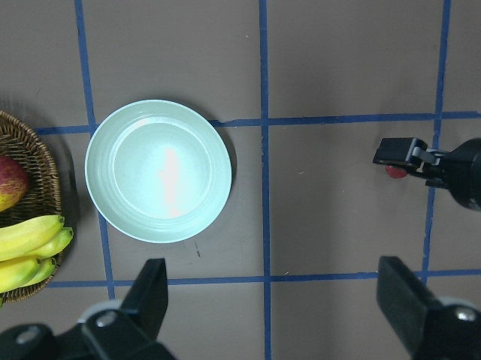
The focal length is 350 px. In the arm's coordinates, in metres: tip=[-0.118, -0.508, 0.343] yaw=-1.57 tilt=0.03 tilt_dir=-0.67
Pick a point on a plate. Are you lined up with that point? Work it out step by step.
Plate: pixel (159, 172)
Going straight down, the gripper lands at: (256, 162)
Offset right in the image ≈ -0.136 m
Offset up in the image ≈ -0.011 m
Image right, in the arm's axes = (cos(yaw), sin(yaw)) = (cos(-1.57), sin(-1.57)) = (0.001, -1.000)
Image up, in the arm's axes = (-sin(yaw), cos(yaw)) = (1.000, 0.001)
Move = offset right × image right + offset up × image up = -0.136 × (0.001, -1.000) + (-0.011) × (1.000, 0.001) = (-0.011, 0.136) m
New position = tip + move = (-0.118, -0.508) + (-0.011, 0.136) = (-0.129, -0.372) m
Distance to move = √((-0.011)² + 0.136²) = 0.136 m
Lined up (within 0.02 m)? 0.136 ≥ 0.02, so no
